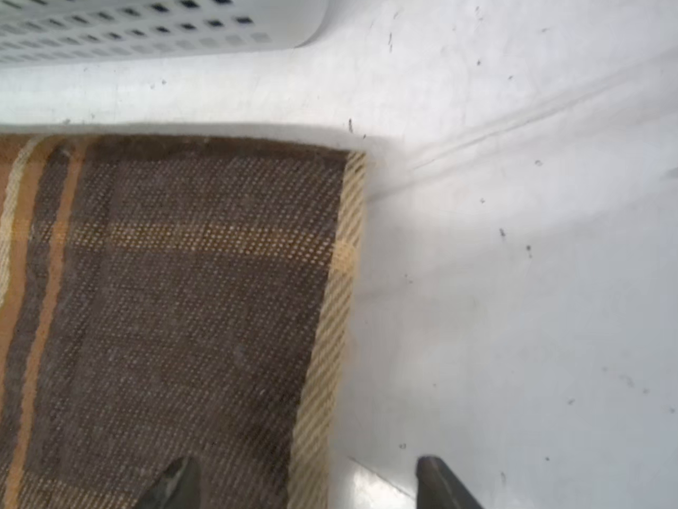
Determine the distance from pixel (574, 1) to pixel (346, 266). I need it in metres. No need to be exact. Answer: About 0.11 m, straight-line.
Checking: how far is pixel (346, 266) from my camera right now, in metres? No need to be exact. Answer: Its depth is about 0.12 m.
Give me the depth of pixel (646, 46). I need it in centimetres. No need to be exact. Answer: I'd say 12 cm.
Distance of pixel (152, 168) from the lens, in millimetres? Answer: That's 133 mm.
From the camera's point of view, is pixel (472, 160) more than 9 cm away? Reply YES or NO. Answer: YES
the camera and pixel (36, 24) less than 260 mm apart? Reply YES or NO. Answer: YES
